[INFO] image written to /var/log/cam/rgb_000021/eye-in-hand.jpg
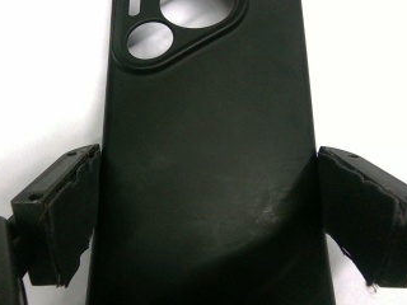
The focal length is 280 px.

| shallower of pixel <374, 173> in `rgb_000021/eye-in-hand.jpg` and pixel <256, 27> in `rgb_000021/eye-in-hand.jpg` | Pixel <374, 173> in `rgb_000021/eye-in-hand.jpg`. |
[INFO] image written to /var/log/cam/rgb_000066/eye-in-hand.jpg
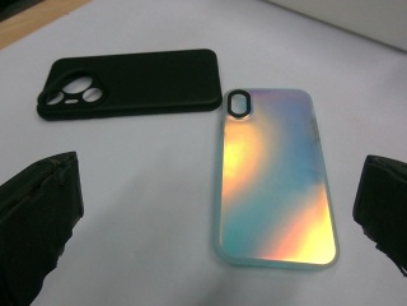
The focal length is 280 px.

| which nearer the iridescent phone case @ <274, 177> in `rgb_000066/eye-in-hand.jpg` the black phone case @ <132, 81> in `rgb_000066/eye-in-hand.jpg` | The iridescent phone case. |
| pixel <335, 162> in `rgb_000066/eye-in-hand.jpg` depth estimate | 21.3 cm. |
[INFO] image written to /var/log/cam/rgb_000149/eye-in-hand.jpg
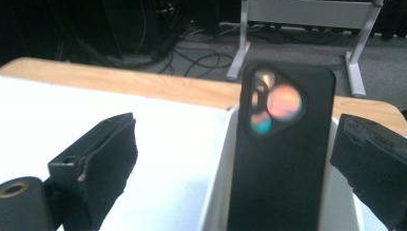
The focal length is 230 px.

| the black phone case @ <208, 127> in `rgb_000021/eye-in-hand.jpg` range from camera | 8.8 cm. |
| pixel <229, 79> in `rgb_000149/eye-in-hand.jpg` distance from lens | 148.0 cm. |
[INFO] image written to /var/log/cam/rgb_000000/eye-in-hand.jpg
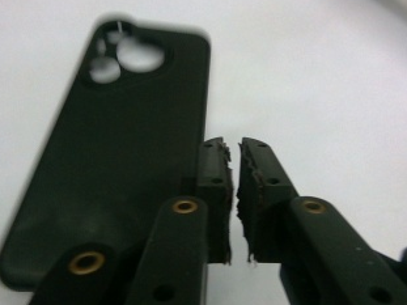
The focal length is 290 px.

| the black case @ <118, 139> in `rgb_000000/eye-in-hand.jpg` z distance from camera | 13.8 cm. |
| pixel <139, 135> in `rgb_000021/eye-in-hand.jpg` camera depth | 8.6 cm. |
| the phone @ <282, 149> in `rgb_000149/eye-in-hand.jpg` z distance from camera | 19.1 cm. |
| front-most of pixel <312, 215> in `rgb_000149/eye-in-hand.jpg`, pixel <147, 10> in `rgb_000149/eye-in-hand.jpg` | Pixel <312, 215> in `rgb_000149/eye-in-hand.jpg`. |
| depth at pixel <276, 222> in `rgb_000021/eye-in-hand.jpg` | 8.3 cm. |
